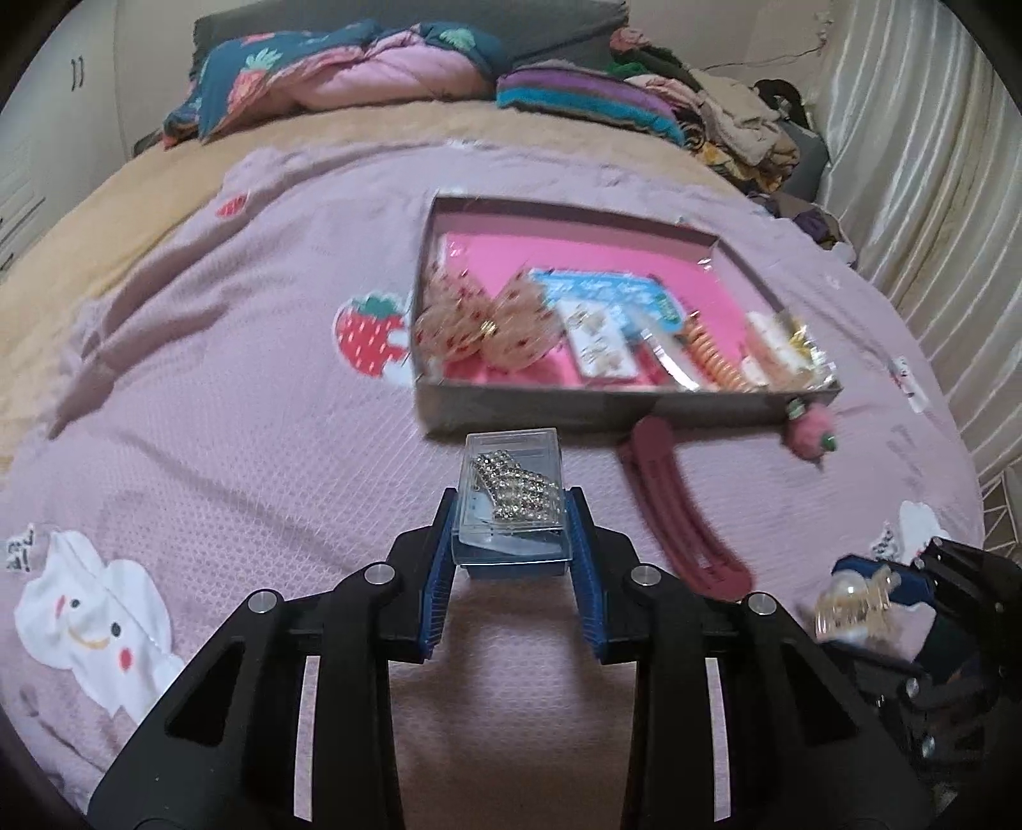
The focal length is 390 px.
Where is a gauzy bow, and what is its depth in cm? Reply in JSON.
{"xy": [512, 329], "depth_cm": 21.1}
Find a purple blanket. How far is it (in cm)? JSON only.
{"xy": [214, 456], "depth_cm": 16.2}
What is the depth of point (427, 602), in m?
0.07
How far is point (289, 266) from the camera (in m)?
0.25
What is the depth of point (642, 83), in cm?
112.1
